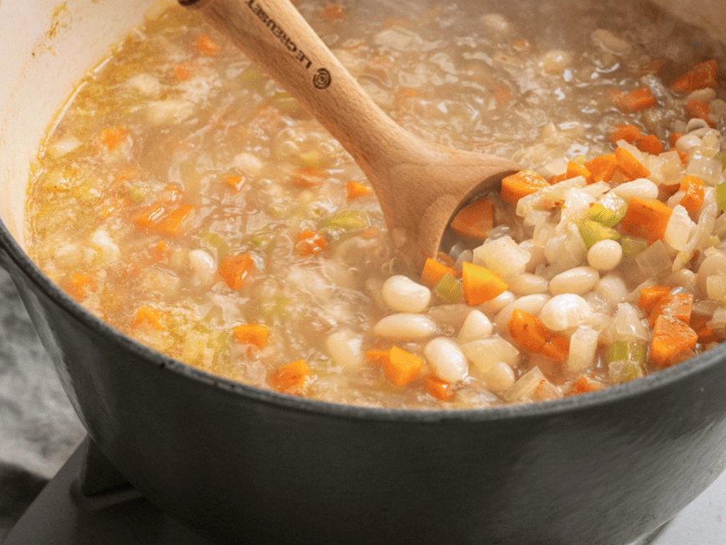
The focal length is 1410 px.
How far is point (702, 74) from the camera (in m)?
0.438
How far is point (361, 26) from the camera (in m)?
0.463
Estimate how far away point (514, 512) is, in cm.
30.0
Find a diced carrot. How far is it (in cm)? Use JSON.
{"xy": [538, 336], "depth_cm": 35.5}
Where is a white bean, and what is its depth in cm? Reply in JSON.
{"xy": [405, 326], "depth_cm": 35.9}
